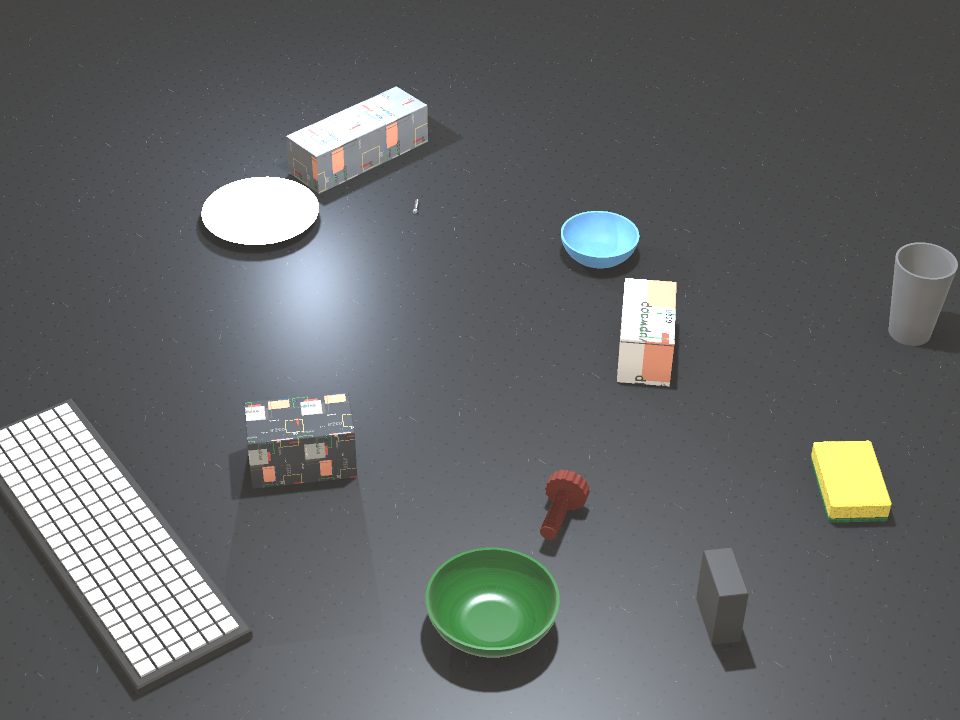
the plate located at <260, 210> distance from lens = 2.23 m
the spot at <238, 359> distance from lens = 2.00 m
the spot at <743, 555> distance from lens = 1.76 m
